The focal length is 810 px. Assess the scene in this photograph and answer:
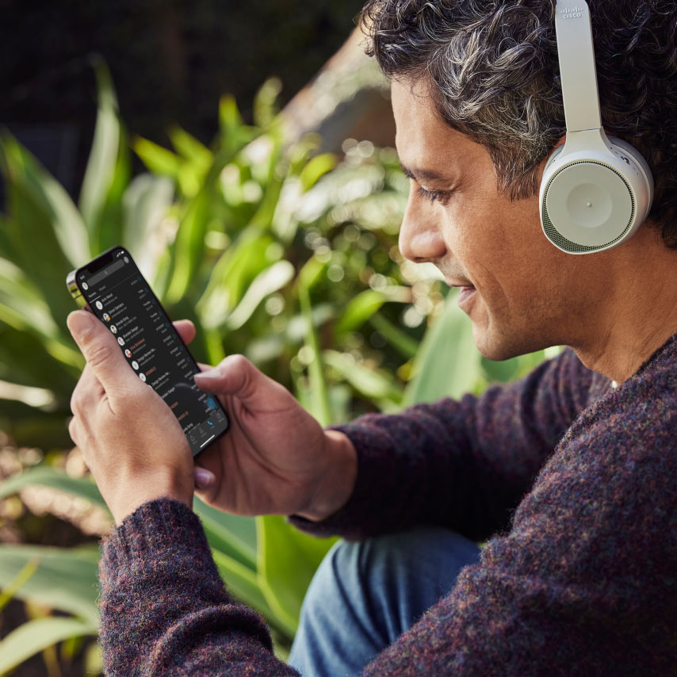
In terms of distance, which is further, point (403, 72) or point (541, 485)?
point (403, 72)

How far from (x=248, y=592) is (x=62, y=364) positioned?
2.73 ft

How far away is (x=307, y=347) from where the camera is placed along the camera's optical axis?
1.69m

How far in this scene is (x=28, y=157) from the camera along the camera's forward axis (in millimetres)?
1822

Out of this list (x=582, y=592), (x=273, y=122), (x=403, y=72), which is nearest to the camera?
(x=582, y=592)

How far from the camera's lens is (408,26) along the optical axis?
2.00ft

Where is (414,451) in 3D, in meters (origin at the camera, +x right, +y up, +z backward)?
(0.09, -0.13, -0.90)

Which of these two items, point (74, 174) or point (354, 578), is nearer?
point (354, 578)

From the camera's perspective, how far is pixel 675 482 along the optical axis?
1.59 feet

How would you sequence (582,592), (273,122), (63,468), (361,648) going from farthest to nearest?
1. (273,122)
2. (63,468)
3. (361,648)
4. (582,592)

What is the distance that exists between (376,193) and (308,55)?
3.00 meters

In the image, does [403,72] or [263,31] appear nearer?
[403,72]

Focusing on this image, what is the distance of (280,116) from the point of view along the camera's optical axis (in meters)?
2.75

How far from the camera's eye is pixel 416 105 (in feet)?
2.04

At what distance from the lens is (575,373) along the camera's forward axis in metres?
0.85

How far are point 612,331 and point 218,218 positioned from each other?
1688 millimetres

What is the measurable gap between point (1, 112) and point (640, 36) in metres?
4.55

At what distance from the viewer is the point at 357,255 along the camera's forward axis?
2.19 metres

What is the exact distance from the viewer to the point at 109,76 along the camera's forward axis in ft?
15.0

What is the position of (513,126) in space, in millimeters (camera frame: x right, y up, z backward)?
(126, 153, -582)

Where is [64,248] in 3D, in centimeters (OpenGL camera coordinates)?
(-60, 20, -176)

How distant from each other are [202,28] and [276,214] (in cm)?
308

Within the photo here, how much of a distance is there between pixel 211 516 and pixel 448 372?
0.39 meters
